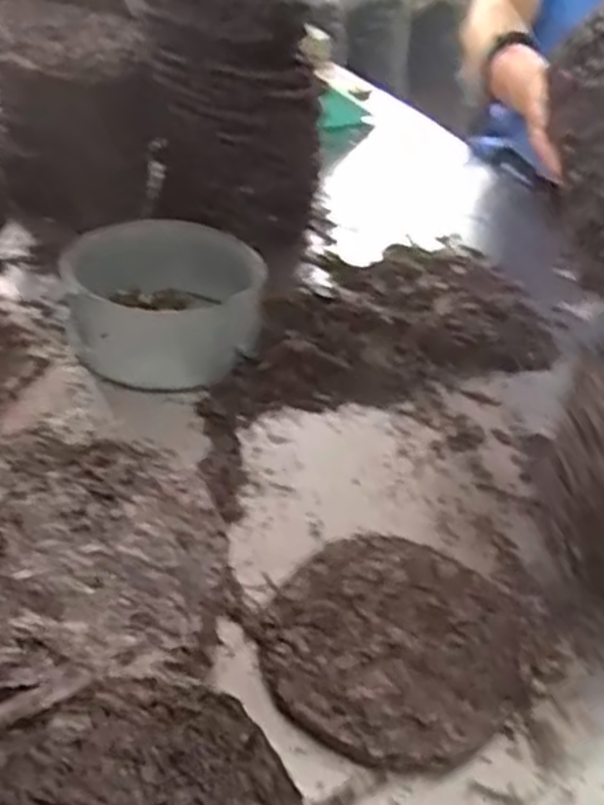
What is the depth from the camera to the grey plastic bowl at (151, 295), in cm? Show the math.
Edges: (60, 279), (267, 279)
Actual size across the view: about 21.0 cm
Size in the image = 267 - 60 = 207 px
Focal length: about 860 px
Depth = focal length * actual size / size in the image = 860 * 21.0 / 207 = 87.2 cm
